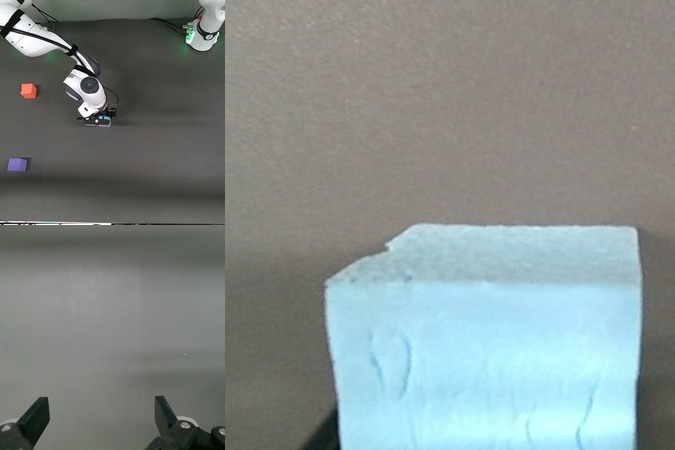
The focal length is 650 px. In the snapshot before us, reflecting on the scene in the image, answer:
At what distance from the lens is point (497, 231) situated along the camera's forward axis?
0.17 metres

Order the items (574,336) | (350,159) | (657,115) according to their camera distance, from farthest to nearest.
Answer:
(350,159), (657,115), (574,336)

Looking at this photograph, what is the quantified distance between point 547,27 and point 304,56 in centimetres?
6.4

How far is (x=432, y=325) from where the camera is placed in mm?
115

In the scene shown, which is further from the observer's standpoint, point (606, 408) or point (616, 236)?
point (616, 236)

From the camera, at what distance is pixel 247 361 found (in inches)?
7.76

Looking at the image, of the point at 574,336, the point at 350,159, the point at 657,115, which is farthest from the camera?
the point at 350,159

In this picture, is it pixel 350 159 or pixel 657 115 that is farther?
pixel 350 159

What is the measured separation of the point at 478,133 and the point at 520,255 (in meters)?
0.04

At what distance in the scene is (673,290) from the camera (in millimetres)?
167

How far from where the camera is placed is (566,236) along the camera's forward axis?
0.16 meters

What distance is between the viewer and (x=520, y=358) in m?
0.11

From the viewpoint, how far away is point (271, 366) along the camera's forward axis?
0.643 ft

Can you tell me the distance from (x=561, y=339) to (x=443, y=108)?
0.08 metres

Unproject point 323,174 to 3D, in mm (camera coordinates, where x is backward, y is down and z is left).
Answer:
(-182, -14, 33)

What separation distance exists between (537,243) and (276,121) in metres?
0.08

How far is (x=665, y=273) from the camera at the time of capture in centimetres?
16.7

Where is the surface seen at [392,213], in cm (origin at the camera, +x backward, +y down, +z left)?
(-18.0, -0.3, 1.5)

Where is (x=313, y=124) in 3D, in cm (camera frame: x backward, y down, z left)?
(-18.0, -2.7, 3.5)

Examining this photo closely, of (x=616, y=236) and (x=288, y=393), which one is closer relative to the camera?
(x=616, y=236)

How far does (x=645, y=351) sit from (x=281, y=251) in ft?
0.34

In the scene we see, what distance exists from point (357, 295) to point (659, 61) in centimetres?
9.5

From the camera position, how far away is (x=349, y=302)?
0.387 ft
